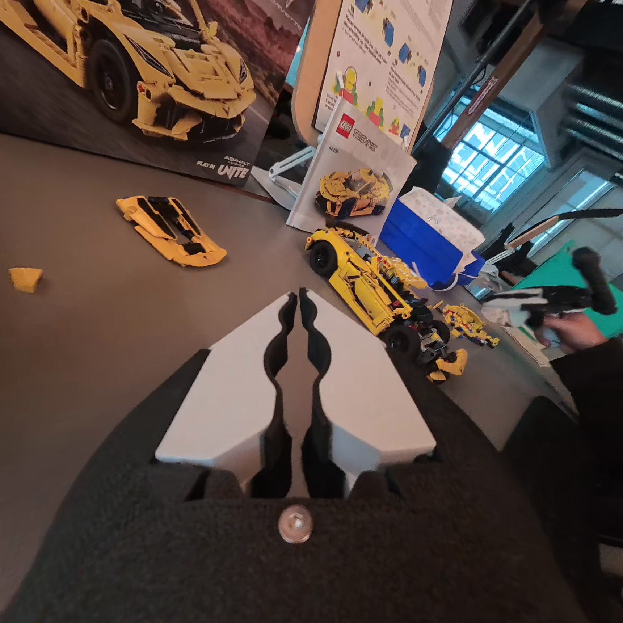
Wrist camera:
Q: What depth would a depth sensor at the camera report for the spot at pixel 179,36?
A: 30.9 centimeters
Q: The spot at pixel 126,54 or the spot at pixel 122,497: which one is nearer the camera?
A: the spot at pixel 122,497
Q: Compute the depth of the spot at pixel 605,74 in camera coordinates.
A: 434.6 centimeters
Q: Roughly how much farther back than the spot at pixel 310,393 is the spot at pixel 517,74?
A: 458.0 centimeters
Q: Where along the depth axis is the spot at pixel 244,47, counting from the camera?
A: 36.0 centimeters
